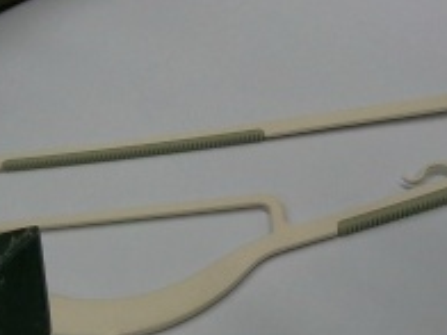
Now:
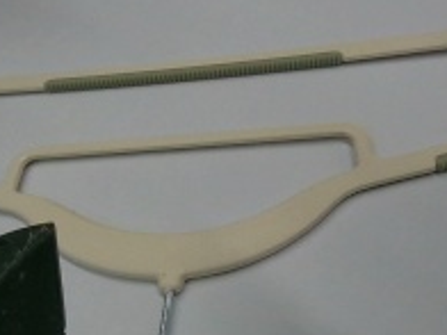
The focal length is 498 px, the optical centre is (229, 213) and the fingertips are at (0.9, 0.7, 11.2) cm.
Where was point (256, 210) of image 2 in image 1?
[186, 274]
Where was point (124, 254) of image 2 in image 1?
[67, 319]
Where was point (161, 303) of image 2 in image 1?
out of view
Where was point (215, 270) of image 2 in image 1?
[148, 329]
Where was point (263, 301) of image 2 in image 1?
out of view
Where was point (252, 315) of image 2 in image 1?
out of view
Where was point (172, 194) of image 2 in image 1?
[112, 263]
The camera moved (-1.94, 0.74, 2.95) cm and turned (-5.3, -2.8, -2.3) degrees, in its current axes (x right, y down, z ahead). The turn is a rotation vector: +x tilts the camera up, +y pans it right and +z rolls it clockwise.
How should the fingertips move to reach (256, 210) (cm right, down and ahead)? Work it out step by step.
Match in image 1: (186, 274)
Lens distortion: small
With the camera's turn undone = (186, 274) rotated by (5.3, 2.8, 2.3) degrees = (209, 226)
Shift in x = 209 - 256 = -47 px
Pixels from centre = 209 - 229 = -20 px
Depth = (focal length * move right - pixels from centre * move ahead) / shift = (498 * (-1.94) - (-20) * 2.95) / (-47) = (-966.12 - (-59)) / (-47) = -907.12 / (-47) = 19.3 cm
Right of the camera = (x - centre x) * depth / focal length = (256 - 229) * 19.3 / 498 = 1.0 cm
Down from the camera = (y - centre y) * depth / focal length = (210 - 213) * 19.3 / 498 = -0.1 cm
From the fingertips = (right, down, depth) - fingertips = (1.0, -0.1, 19.3) - (0.9, 0.7, 11.2) = (0.1, -0.8, 8.1) cm
Between the fingers? no
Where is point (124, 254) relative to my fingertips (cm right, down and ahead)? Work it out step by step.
Match in image 1: (67, 319)
Lens distortion: small
With the camera's turn undone = (67, 319) rotated by (5.3, 2.8, 2.3) degrees = (93, 265)
Shift in x = 93 - 124 = -31 px
Pixels from centre = 93 - 229 = -136 px
Depth = (focal length * move right - pixels from centre * move ahead) / shift = (498 * (-1.94) - (-136) * 2.95) / (-31) = (-966.12 - (-401.2)) / (-31) = -564.92 / (-31) = 18.2 cm
Right of the camera = (x - centre x) * depth / focal length = (124 - 229) * 18.2 / 498 = -3.8 cm
Down from the camera = (y - centre y) * depth / focal length = (254 - 213) * 18.2 / 498 = 1.5 cm
From the fingertips = (right, down, depth) - fingertips = (-3.8, 1.5, 18.2) - (0.9, 0.7, 11.2) = (-4.7, 0.8, 7.0) cm
Between the fingers? no
